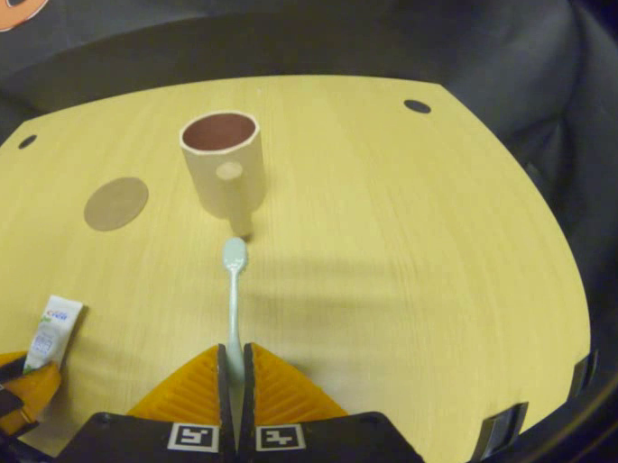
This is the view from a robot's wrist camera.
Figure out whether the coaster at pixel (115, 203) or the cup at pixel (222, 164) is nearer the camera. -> The cup.
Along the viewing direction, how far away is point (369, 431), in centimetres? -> Approximately 6.9 centimetres.
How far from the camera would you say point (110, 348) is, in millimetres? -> Approximately 201 millimetres.
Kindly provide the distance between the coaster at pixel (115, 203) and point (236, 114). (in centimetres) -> Approximately 19.6 centimetres.
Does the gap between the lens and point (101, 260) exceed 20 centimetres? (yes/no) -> Yes.
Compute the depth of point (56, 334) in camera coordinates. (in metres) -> Approximately 0.182 metres.
